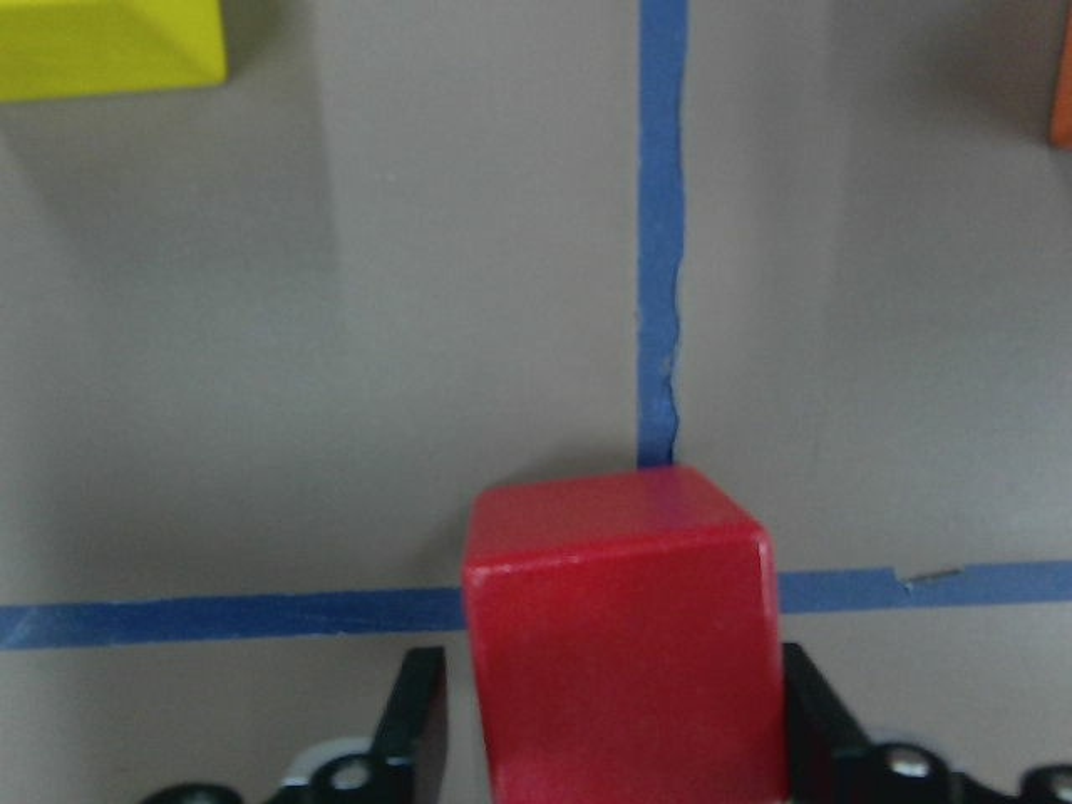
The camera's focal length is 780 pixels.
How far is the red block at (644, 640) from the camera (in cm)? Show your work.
True size: about 4.9 cm
Opposite edges: (472, 653), (776, 631)
Apparent size = sqrt((776 - 472)^2 + (653 - 631)^2) = 305 px
Depth = focal length * true size / apparent size = 780 * 4.9 / 305 = 12.5 cm
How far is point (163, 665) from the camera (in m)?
0.170
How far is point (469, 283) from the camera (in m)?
0.162
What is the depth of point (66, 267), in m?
0.157
